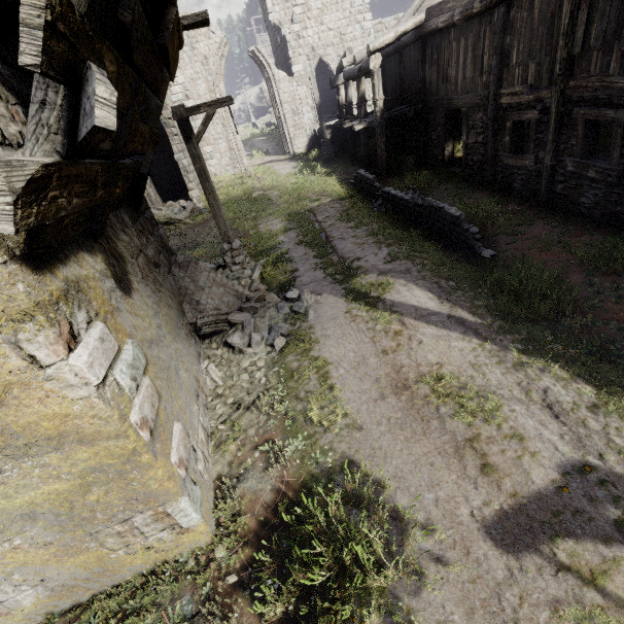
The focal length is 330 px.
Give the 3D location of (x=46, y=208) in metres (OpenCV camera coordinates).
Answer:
(-2.07, -0.81, 2.55)

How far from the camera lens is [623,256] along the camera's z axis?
6.57m

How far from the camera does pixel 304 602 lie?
3508 millimetres

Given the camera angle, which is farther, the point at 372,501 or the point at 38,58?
the point at 372,501

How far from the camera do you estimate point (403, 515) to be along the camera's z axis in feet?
12.6

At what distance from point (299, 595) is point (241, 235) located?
488 inches

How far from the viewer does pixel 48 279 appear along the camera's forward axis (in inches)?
111

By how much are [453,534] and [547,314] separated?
14.6 ft

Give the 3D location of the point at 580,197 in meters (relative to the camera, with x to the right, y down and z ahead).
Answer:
(6.86, -2.94, 8.53)

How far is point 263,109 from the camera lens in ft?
174

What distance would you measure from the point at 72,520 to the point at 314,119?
2645 centimetres

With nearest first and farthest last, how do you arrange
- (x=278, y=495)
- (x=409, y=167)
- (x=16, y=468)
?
(x=16, y=468)
(x=278, y=495)
(x=409, y=167)

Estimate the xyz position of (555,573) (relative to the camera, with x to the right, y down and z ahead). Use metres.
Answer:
(2.31, 2.47, 3.16)

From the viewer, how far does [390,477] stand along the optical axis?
423 centimetres

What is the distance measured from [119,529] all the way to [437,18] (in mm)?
17108

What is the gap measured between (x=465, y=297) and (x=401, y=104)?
13957mm

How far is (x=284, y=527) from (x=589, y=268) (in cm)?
747

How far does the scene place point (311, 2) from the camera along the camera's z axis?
69.4ft

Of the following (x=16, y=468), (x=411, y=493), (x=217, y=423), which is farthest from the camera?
(x=217, y=423)

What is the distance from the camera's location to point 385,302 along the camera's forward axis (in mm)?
7374

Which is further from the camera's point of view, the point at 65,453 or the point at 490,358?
the point at 490,358

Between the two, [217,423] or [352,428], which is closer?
[352,428]

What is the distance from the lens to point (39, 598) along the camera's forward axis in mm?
3799
